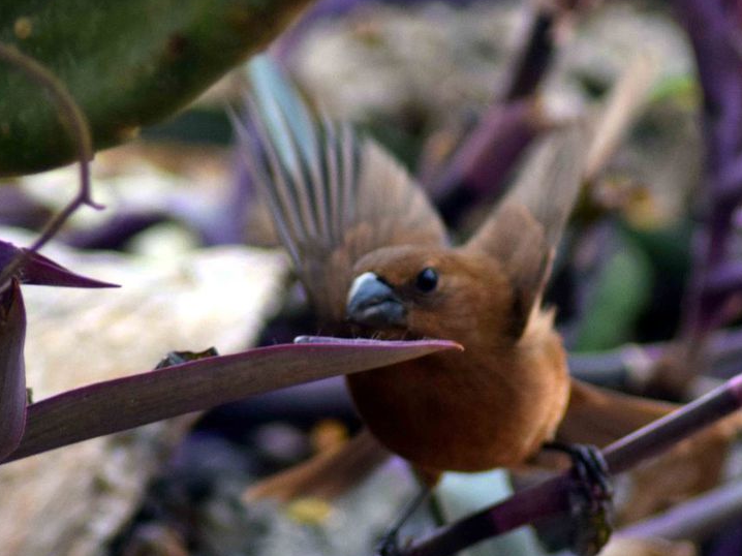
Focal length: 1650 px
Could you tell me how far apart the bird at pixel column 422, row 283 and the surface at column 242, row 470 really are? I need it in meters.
0.167 m
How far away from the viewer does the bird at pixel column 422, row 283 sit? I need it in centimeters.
35.7 cm
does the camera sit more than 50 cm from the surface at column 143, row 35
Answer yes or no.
no
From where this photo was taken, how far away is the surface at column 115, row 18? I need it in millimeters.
264 mm
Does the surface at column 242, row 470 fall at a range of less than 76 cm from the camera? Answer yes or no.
yes
